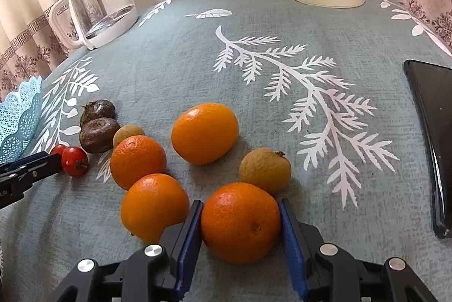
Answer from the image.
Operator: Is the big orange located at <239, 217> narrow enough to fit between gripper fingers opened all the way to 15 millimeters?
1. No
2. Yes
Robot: 1.
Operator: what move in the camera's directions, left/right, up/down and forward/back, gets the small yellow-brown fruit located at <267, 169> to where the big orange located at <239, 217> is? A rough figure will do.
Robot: left 14 millimeters, down 19 millimeters, back 23 millimeters
